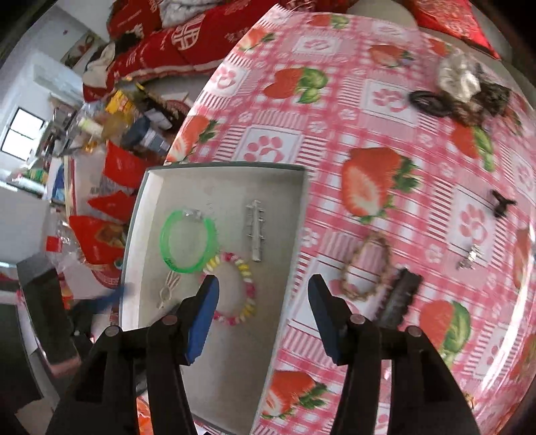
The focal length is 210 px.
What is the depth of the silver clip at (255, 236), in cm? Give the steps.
Physical span ≈ 6.1 cm
Edges: (254, 199), (257, 261)
Span in the image = √((257 − 254)² + (261 − 199)²) = 62 px
Depth = focal length × physical span / span in the image = 210 × 6.1 / 62 = 20.7 cm
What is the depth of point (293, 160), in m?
0.210
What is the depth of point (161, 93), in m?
1.199
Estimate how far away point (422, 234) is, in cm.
15.3
